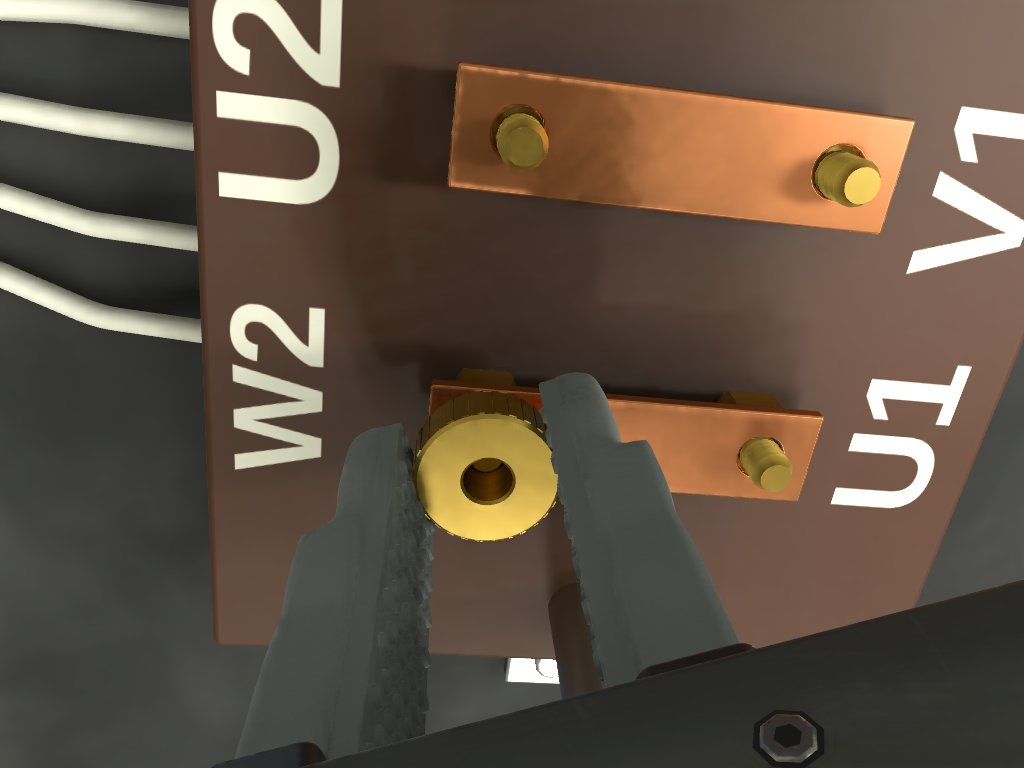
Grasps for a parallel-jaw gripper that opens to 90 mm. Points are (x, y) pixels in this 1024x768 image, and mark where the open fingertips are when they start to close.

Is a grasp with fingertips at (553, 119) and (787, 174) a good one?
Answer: No

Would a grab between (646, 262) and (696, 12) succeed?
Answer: Yes

